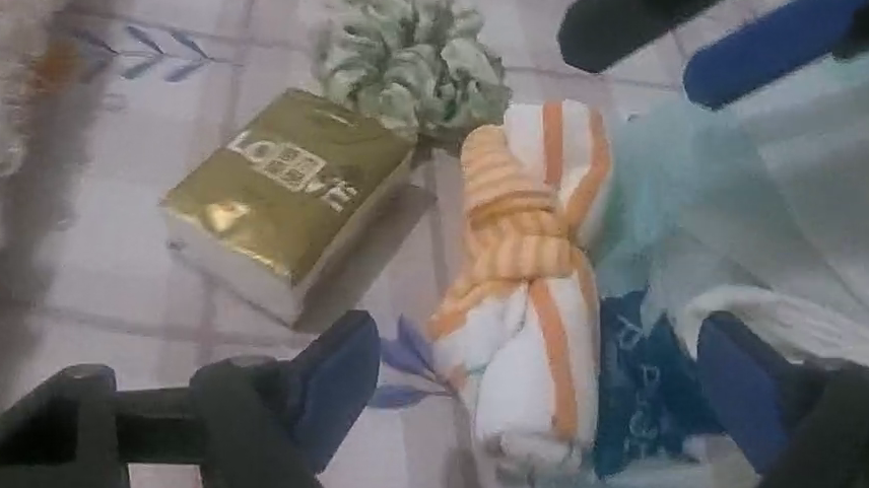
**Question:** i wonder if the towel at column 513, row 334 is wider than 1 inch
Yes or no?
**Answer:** Yes.

